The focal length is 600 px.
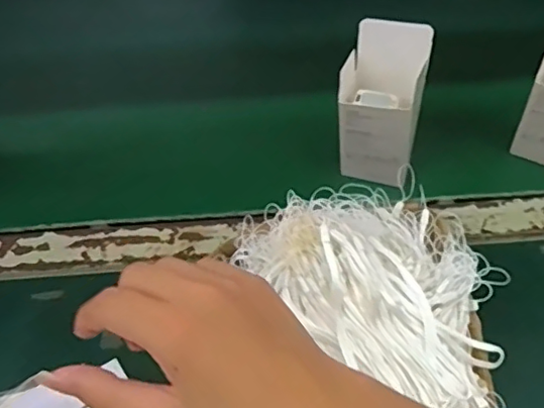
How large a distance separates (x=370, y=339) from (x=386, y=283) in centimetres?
4.1

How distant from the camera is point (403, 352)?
0.407 m

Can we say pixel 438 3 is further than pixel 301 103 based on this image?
Yes

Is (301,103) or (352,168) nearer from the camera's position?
(352,168)

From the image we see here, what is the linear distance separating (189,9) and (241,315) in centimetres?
56.2

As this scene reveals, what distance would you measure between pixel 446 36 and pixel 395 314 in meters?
0.389

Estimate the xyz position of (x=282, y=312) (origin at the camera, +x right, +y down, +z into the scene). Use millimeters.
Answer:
(5, 53, 290)

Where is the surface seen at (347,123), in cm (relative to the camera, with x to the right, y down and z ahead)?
(6.7, -7.1, 52.3)

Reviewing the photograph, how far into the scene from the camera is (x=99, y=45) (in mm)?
704

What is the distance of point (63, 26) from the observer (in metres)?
0.721

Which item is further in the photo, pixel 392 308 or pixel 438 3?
pixel 438 3

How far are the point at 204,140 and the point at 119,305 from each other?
1.245 feet

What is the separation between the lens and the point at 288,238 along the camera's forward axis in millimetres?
435

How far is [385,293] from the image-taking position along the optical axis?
413 millimetres

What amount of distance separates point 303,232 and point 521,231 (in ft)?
0.741

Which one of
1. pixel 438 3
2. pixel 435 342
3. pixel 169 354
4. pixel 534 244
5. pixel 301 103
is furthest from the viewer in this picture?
pixel 438 3

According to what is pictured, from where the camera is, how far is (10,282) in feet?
1.780

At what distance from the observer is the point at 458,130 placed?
60.4 cm

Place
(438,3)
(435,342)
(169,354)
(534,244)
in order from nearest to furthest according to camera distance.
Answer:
(169,354), (435,342), (534,244), (438,3)

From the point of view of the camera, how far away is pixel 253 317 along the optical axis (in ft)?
0.925

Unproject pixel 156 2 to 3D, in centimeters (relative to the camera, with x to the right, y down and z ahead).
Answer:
(-14.2, -25.1, 75.2)

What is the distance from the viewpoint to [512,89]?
62.3 cm

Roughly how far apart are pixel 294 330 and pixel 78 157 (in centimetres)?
44.3
